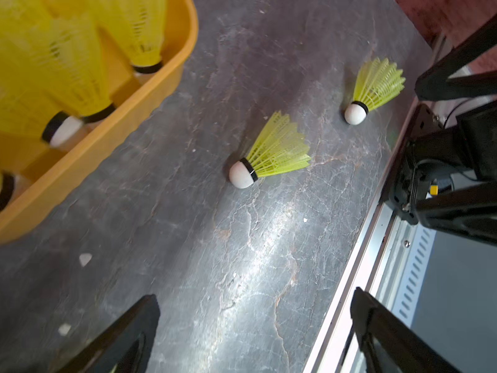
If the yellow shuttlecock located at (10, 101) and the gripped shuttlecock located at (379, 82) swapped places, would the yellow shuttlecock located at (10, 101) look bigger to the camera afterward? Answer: No
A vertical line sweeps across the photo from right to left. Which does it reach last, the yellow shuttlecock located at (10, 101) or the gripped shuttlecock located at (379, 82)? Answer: The yellow shuttlecock
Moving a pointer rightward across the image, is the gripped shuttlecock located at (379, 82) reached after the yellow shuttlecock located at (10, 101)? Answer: Yes
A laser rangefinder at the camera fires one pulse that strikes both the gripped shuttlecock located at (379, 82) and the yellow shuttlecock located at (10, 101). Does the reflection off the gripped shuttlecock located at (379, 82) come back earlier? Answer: No
